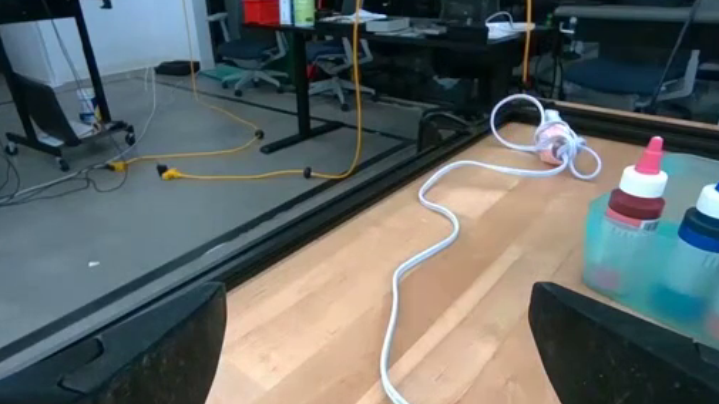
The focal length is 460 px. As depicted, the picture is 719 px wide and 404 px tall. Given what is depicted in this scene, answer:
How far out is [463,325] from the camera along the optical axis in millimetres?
338

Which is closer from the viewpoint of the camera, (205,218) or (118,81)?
(205,218)

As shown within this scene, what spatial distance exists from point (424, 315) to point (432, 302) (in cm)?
1.7

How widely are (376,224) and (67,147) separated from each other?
9.115ft

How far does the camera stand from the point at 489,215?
48.8 centimetres

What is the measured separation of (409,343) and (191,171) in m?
2.492

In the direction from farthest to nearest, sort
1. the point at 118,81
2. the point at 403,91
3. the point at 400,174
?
the point at 118,81, the point at 403,91, the point at 400,174

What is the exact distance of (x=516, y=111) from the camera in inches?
29.64

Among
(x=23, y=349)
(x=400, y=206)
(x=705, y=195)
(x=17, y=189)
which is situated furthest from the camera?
(x=17, y=189)

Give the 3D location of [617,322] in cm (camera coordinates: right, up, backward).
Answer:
(4.6, -2.2, -8.3)

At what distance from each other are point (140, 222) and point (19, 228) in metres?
0.535

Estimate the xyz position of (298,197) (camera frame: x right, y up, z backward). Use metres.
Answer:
(-0.309, 0.023, -2.311)

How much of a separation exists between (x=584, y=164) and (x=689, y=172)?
156mm

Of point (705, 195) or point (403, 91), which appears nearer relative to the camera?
point (705, 195)

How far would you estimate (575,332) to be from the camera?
0.089 meters

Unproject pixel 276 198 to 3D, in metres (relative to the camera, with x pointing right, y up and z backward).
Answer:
(-0.413, 0.016, -2.292)

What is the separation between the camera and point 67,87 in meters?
3.607

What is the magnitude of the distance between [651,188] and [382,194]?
26.4 centimetres

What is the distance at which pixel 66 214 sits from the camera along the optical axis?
2.115m

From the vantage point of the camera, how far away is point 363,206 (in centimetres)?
50.1

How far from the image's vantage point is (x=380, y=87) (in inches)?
159.55

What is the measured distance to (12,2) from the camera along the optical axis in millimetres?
2266

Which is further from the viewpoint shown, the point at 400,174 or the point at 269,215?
the point at 269,215
